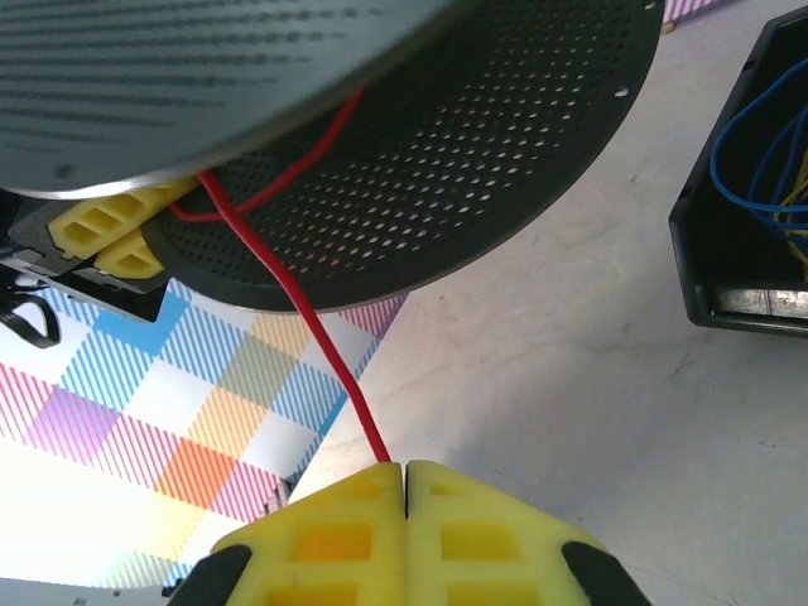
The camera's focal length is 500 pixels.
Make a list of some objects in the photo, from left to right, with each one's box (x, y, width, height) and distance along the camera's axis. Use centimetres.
- colorful checkered cloth: [0, 282, 404, 305]; 68.0 cm
- black plastic tray: [0, 191, 167, 131]; 22.9 cm
- black plastic tray: [670, 8, 138, 328]; 28.3 cm
- blue cable: [747, 109, 61, 131]; 26.7 cm
- yellow cable: [774, 150, 34, 132]; 28.6 cm

